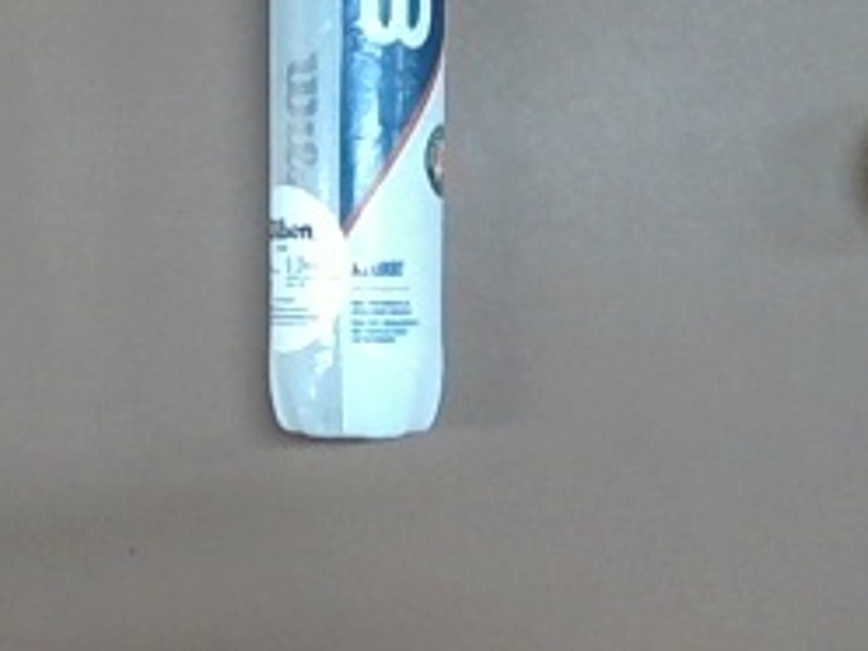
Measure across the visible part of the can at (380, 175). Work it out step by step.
Physical size ~ 7.2 cm
Opposite edges: (271, 175), (442, 175)
Size in pixels = 442 - 271 = 171 px
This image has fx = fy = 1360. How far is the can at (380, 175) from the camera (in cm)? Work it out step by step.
Depth = focal length * physical size / size in pixels = 1360 * 7.2 / 171 = 57.3 cm
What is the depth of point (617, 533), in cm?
64.6
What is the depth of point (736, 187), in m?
0.620
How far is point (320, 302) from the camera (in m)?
0.570
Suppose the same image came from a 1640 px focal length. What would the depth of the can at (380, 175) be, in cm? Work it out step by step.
Depth = focal length * physical size / size in pixels = 1640 * 7.2 / 171 = 69.1 cm
